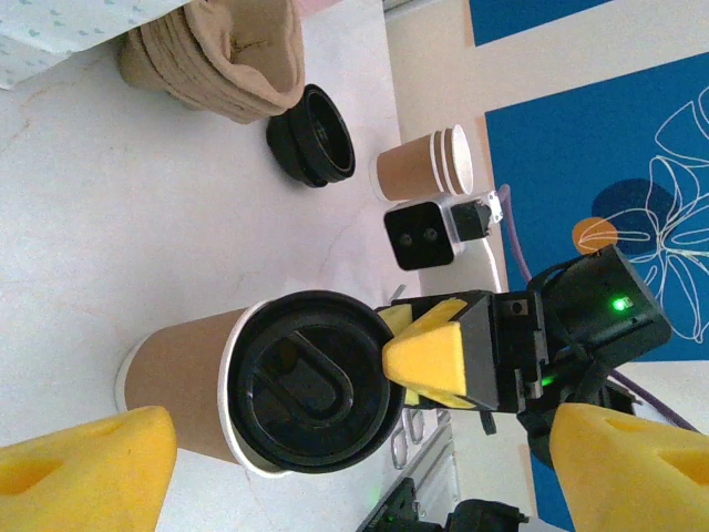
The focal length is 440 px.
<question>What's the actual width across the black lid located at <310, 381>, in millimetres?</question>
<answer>Maybe 75 millimetres.</answer>
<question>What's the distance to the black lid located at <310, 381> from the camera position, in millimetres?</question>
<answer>Approximately 192 millimetres.</answer>
